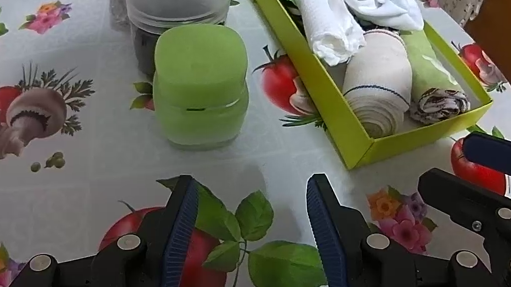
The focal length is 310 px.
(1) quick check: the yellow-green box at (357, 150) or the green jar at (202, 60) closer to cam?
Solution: The green jar.
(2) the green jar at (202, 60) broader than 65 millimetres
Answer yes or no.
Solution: No.
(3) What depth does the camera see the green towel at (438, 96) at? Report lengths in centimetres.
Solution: 19.5 centimetres.
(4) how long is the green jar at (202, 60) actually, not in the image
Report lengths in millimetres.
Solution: 70 millimetres.
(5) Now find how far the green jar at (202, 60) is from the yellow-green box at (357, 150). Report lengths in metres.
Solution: 0.103 metres.
